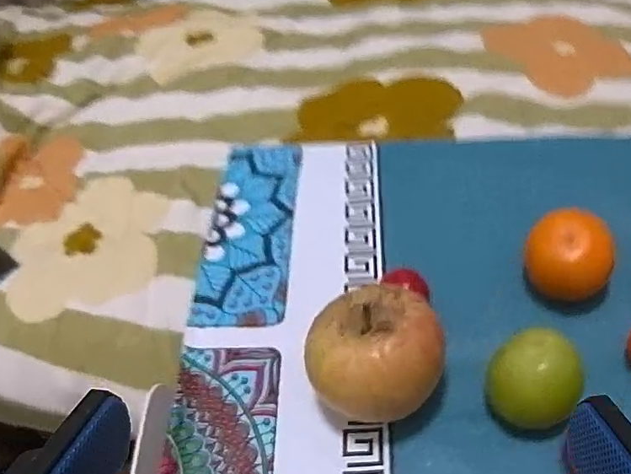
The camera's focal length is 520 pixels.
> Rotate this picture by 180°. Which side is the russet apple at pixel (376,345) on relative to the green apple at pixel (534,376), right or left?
right
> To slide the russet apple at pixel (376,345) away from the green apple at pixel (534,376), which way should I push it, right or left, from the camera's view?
left
